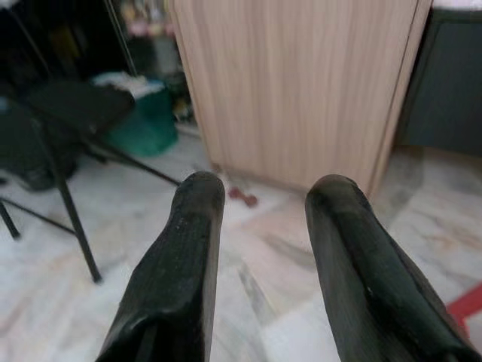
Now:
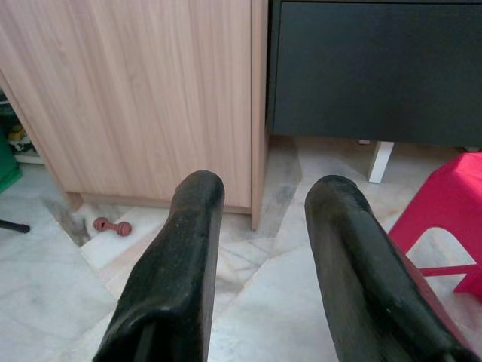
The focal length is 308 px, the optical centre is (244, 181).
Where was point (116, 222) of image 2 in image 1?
[245, 193]
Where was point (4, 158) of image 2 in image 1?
[167, 125]
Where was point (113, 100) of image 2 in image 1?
[265, 101]
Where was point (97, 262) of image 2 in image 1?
[227, 222]
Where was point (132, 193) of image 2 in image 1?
[262, 173]
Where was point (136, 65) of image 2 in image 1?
[291, 77]
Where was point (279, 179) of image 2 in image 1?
[397, 182]
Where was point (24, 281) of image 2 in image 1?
hidden
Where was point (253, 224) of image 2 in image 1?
hidden
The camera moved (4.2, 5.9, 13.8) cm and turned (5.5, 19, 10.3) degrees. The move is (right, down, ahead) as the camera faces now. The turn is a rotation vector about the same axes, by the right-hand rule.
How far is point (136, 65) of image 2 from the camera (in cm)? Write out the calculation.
In image 1: (291, 77)
Lens distortion: small
Corrected for the turn = (291, 77) rotated by (-5.5, -19, -10.3) degrees = (172, 110)
Shift in y = 110 - 65 = 45 px
Pixels from centre = 110 - 181 = -71 px
Depth = (focal length * move down - pixels from centre * move ahead) / shift = (308 * 5.9 - (-71) * 13.8) / 45 = (1817.2 - (-979.8)) / 45 = 2797 / 45 = 62.2 cm
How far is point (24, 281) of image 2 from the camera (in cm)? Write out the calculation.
In image 1: hidden, so can't triangulate
Depth by eye ~ 76.7 cm
